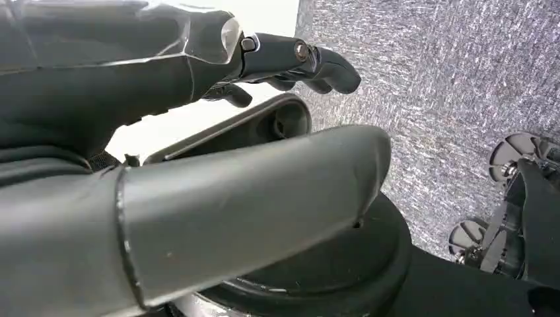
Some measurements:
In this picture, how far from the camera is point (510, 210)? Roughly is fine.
26 cm.
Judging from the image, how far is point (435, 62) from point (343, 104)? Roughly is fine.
28 cm.
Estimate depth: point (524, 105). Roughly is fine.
44 cm.
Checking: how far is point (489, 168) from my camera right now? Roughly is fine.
48 cm.
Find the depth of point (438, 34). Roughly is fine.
54 cm.
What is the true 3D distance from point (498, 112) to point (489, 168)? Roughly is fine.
10 cm.
